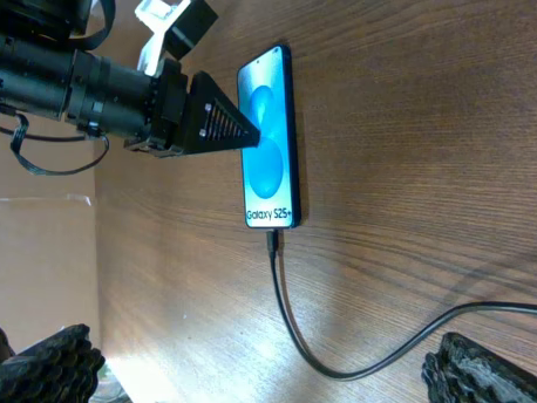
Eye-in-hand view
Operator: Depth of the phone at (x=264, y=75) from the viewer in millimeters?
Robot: 343 mm.
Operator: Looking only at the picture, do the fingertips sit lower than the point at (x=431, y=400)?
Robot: No.
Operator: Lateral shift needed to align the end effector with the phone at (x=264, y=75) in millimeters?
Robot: 5 mm left.
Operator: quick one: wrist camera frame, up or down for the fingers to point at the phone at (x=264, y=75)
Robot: Up.
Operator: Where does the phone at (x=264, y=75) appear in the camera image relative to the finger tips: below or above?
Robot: Above.
